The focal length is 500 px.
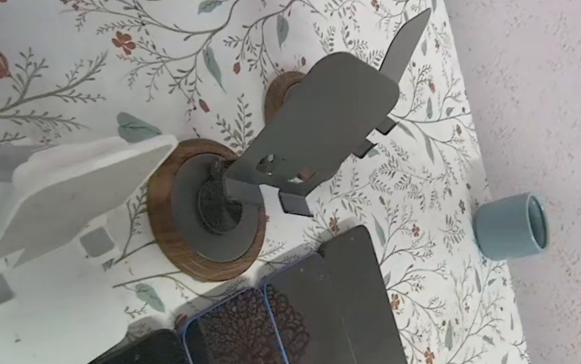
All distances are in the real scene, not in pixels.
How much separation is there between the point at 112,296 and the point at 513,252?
0.51 meters

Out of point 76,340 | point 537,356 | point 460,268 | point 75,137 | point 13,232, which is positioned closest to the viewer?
point 13,232

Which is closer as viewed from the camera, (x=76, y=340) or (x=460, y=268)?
(x=76, y=340)

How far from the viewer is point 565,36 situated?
68.4 centimetres

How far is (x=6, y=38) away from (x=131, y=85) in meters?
0.07

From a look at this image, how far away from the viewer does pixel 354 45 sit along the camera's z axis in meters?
0.54

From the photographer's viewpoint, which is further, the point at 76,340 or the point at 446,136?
the point at 446,136

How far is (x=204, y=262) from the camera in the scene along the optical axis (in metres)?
0.34

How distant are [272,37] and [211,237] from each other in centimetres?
19.0

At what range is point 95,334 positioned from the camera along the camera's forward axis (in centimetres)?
27.9

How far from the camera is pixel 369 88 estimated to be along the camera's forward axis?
10.96 inches

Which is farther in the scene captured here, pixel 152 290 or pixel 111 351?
pixel 152 290

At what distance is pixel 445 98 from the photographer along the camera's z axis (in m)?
0.67

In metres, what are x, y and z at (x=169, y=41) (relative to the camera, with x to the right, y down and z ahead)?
(-0.083, -0.090, 0.373)

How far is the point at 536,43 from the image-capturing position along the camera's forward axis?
2.332 ft

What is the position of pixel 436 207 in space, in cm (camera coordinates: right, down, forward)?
(17.5, 3.0, 58.6)

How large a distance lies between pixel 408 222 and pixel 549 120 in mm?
326

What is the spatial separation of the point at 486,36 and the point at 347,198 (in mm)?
439

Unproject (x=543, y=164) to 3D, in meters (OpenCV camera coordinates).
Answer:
(0.376, -0.024, 0.714)

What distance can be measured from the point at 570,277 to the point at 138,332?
0.64 meters

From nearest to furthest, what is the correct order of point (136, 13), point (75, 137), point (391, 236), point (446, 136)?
point (75, 137)
point (136, 13)
point (391, 236)
point (446, 136)

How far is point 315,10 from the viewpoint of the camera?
1.659ft

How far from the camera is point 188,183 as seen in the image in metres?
0.34
